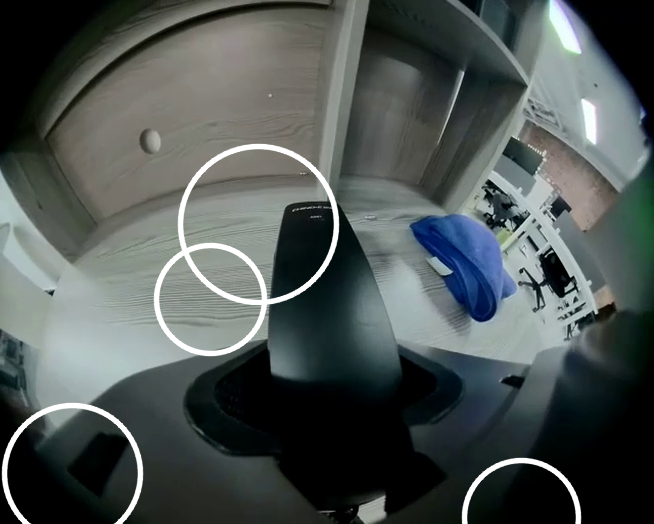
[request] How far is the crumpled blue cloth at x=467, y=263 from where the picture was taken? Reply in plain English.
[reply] The depth is 12.3 cm.
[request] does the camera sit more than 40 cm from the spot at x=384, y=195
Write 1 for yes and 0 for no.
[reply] 0
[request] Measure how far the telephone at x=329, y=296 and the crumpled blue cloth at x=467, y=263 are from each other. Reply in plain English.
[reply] 14.3 cm
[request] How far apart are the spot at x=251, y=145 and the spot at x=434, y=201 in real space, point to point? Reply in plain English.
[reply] My estimate is 36.6 cm.
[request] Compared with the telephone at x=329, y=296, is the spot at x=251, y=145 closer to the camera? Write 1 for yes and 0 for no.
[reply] 0
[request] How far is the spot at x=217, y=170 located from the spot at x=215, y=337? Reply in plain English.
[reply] 27.8 cm
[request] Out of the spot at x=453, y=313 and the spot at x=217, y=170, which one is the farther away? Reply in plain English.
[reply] The spot at x=217, y=170.
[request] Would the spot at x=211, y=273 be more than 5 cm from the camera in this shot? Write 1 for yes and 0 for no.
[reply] 1
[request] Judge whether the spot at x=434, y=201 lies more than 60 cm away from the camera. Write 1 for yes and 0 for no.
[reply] 0
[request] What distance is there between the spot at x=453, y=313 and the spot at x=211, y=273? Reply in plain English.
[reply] Just about 24.5 cm.
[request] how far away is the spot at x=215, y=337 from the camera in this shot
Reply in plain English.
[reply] 9.6 cm or so.
